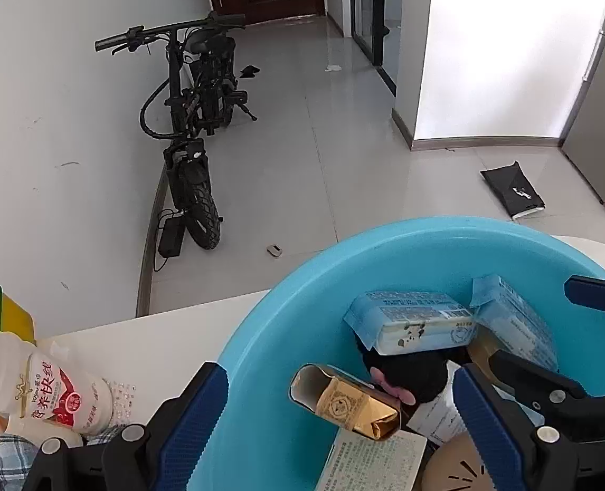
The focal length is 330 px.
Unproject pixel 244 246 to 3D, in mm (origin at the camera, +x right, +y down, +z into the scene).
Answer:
(-243, 2, 1355)

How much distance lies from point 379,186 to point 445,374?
4.318 ft

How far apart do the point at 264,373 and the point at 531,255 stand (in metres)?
0.176

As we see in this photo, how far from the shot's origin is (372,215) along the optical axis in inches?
52.17

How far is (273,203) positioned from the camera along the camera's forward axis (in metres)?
1.469

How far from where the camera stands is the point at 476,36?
0.944 m

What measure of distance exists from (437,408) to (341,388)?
7.2 cm

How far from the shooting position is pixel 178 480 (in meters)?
0.068

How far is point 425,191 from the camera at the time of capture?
1.318 meters

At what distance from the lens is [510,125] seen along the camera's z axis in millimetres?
1307

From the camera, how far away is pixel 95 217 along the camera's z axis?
964mm

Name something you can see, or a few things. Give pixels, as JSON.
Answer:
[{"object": "black e-bike", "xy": [194, 117]}, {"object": "gold box", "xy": [351, 404]}, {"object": "printed leaflet", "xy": [372, 470]}]

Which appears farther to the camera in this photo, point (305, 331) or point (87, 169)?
point (87, 169)

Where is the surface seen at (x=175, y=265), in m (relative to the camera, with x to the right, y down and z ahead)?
(-0.564, 0.078, 1.356)

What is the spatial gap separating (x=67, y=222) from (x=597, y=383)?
1167mm

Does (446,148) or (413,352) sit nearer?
(413,352)

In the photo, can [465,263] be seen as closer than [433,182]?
Yes

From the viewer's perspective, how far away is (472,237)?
178 millimetres
